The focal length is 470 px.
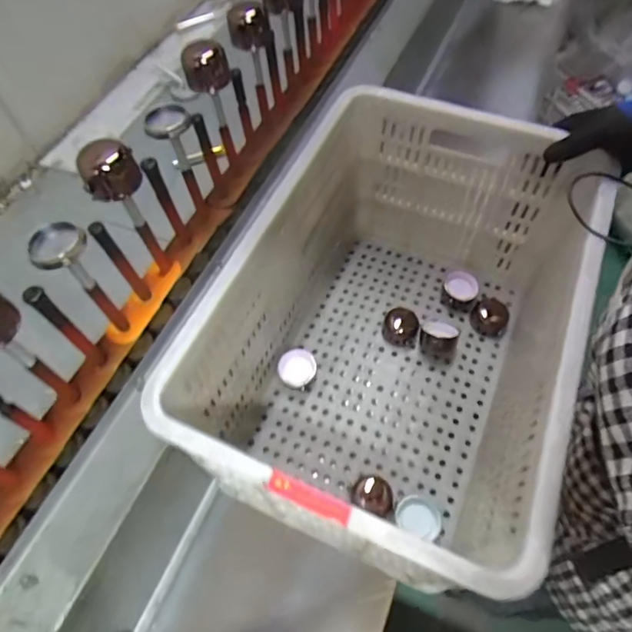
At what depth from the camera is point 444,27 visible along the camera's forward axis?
1.280 m

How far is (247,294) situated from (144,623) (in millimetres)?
444

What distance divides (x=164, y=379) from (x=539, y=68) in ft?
4.747

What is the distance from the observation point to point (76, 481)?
532 millimetres

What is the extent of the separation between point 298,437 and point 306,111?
56.5 cm

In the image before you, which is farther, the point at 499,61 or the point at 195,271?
the point at 499,61

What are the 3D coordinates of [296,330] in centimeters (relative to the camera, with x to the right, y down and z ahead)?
(-3.3, 2.5, 78.8)

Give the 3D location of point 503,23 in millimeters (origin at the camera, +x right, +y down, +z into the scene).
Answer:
(542, -847, 1372)

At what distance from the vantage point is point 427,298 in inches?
32.09

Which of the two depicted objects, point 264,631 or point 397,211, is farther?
point 397,211

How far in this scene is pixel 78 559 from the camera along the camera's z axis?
1.586 feet

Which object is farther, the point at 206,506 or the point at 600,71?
the point at 600,71

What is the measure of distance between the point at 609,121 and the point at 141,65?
833 mm

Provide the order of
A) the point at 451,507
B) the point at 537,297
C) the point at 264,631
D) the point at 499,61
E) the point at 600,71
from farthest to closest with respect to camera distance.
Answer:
the point at 600,71
the point at 499,61
the point at 537,297
the point at 451,507
the point at 264,631

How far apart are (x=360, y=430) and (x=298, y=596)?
22.8 cm

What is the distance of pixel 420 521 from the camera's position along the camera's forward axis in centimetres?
60.9

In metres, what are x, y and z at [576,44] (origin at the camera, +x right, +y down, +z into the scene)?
(1.000, -1.044, 1.820)

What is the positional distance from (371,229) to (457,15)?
88.6cm

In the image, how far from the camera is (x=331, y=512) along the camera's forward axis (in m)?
0.376

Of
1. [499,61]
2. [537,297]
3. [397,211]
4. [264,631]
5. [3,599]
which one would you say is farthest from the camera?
[499,61]

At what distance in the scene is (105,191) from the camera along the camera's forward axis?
1.652ft

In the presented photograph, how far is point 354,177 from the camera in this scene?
77.7cm

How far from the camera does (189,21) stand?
1098mm
